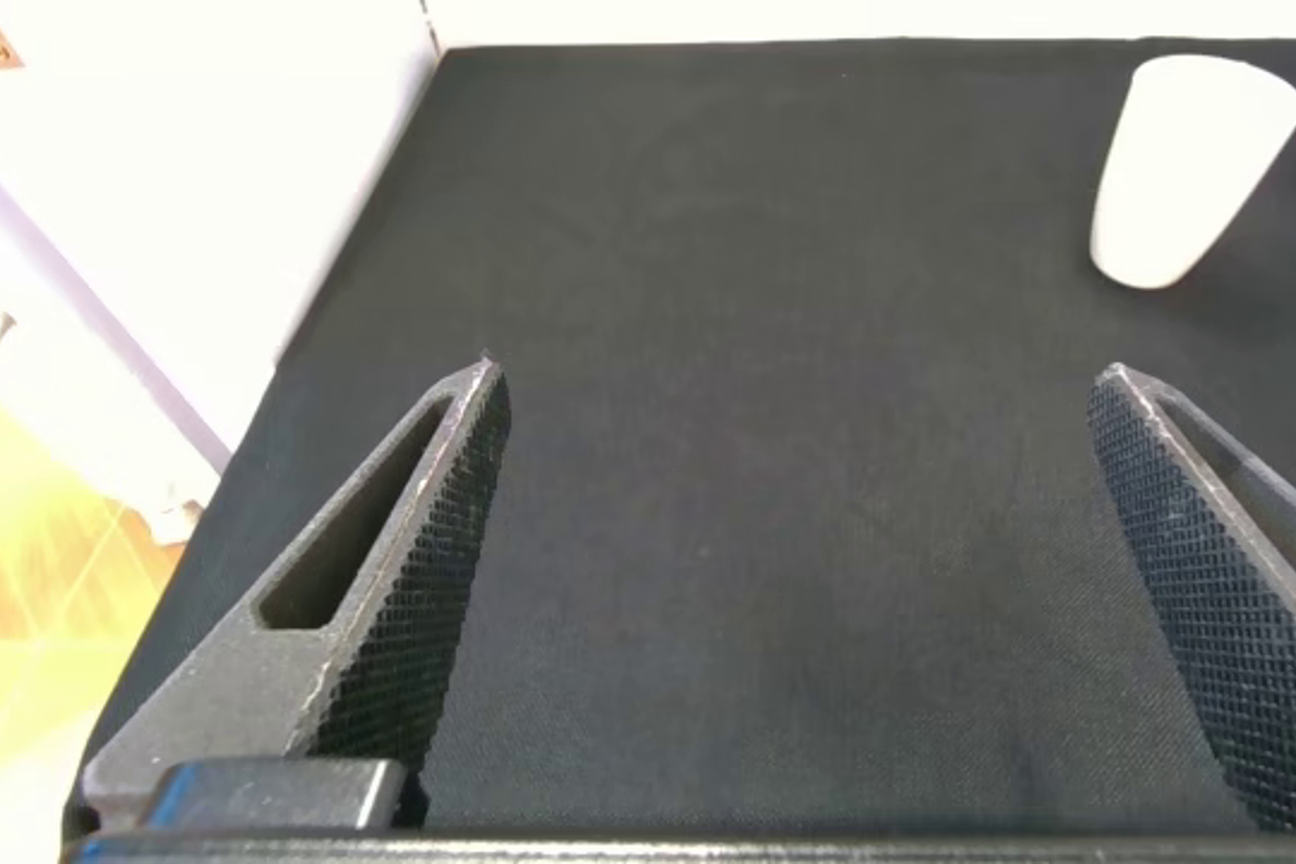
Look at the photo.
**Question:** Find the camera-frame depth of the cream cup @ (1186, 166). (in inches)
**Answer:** The cream cup @ (1186, 166) lies at roughly 14.8in from the camera.

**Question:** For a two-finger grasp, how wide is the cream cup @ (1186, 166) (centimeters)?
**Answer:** The cream cup @ (1186, 166) has a width of 7.3cm.

